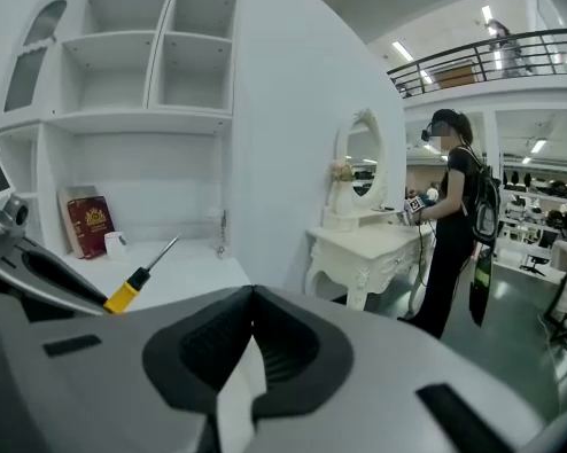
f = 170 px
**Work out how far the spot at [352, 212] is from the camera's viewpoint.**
1097 mm

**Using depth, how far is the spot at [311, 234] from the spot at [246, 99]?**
818 mm

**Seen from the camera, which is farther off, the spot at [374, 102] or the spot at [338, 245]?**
The spot at [374, 102]

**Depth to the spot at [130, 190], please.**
537 mm

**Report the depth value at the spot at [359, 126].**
1141 mm

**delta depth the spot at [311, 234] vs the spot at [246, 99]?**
378 mm

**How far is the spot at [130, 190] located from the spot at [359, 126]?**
1488 mm

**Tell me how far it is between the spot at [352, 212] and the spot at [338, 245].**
340 mm

